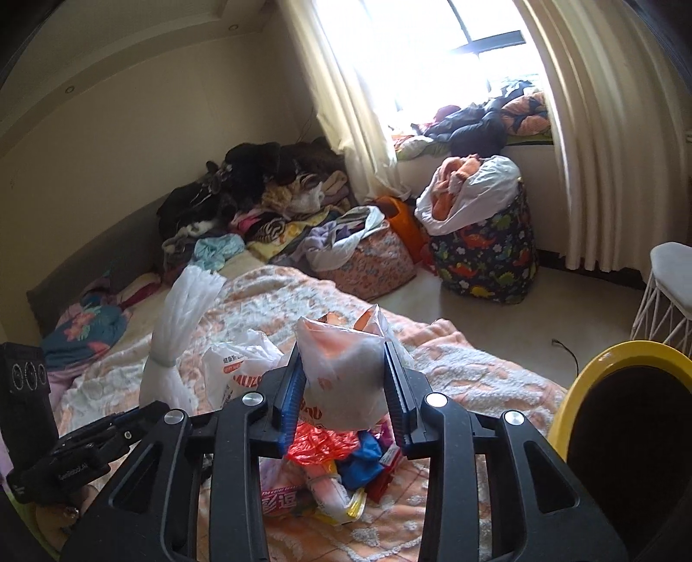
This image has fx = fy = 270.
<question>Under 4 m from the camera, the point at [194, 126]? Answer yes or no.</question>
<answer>Yes</answer>
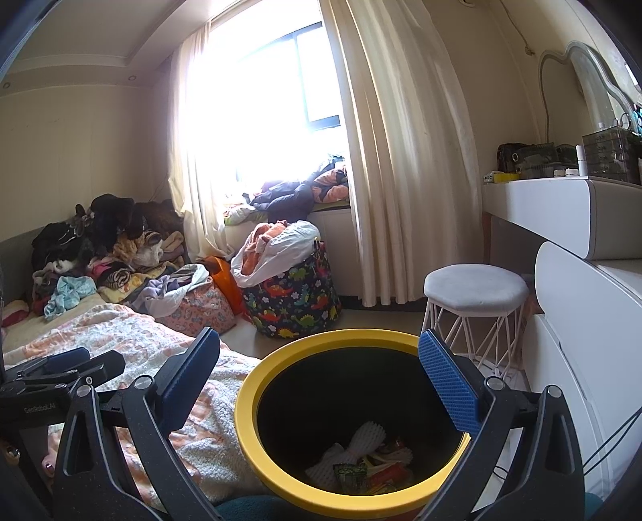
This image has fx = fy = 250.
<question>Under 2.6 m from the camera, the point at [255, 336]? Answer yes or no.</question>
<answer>Yes</answer>
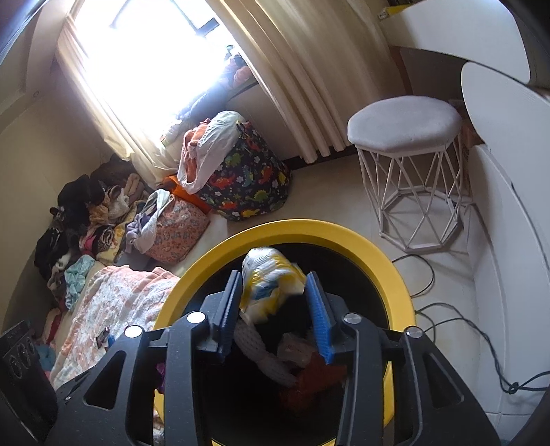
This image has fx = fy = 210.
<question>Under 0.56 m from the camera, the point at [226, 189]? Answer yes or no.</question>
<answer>No</answer>
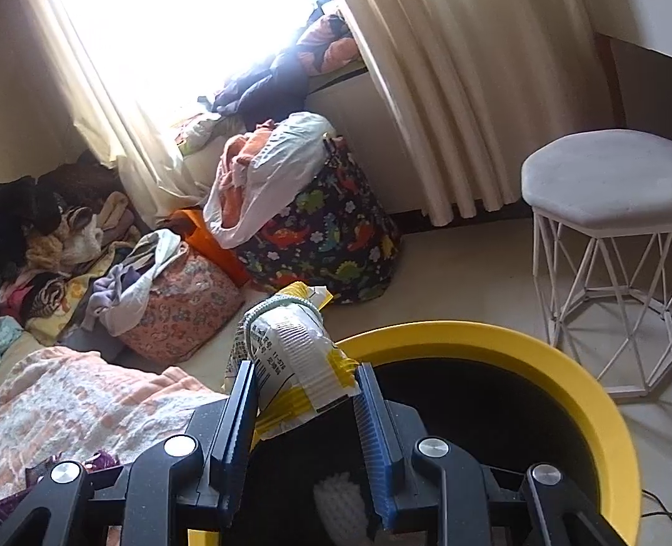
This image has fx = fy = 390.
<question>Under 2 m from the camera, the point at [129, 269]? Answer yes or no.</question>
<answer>Yes</answer>
